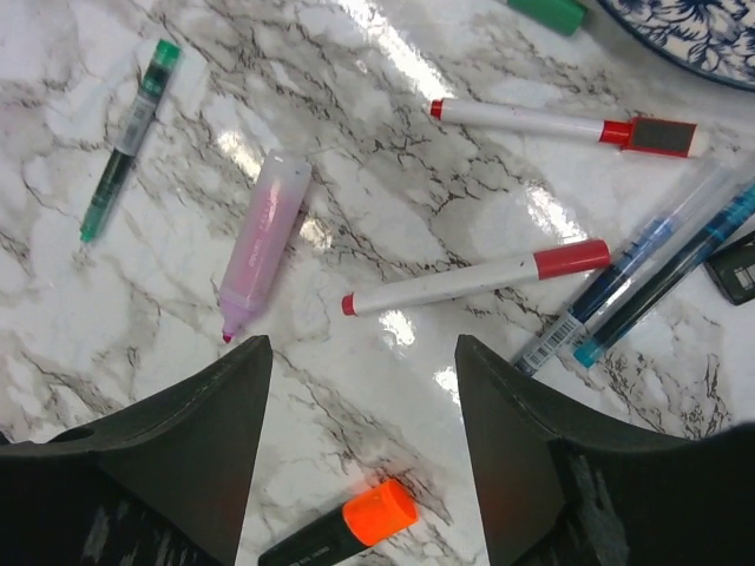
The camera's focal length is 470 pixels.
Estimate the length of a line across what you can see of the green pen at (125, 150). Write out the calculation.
Actual size ≈ 11.8 cm
Edges: (86, 242), (171, 44)
Size in the image = √((171 − 86)² + (242 − 44)²) = 215 px
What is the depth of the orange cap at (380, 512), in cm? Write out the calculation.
Actual size ≈ 3.6 cm
Edges: (350, 529), (410, 497)
Size in the image = √((410 − 350)² + (529 − 497)²) = 68 px
Depth = focal length × actual size ÷ size in the image = 470 × 3.6 ÷ 68 = 24.9 cm
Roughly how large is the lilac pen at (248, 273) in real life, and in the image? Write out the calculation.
Actual size ≈ 10.2 cm
Edges: (225, 340), (292, 154)
Size in the image = √((292 − 225)² + (340 − 154)²) = 198 px
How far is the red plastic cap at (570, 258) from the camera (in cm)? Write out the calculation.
Actual size ≈ 3.1 cm
Edges: (536, 265), (609, 251)
Size in the image = √((609 − 536)² + (265 − 251)²) = 74 px
Depth = focal length × actual size ÷ size in the image = 470 × 3.1 ÷ 74 = 19.7 cm
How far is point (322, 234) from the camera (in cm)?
23.0
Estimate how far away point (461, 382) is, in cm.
14.4
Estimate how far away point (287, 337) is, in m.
0.246
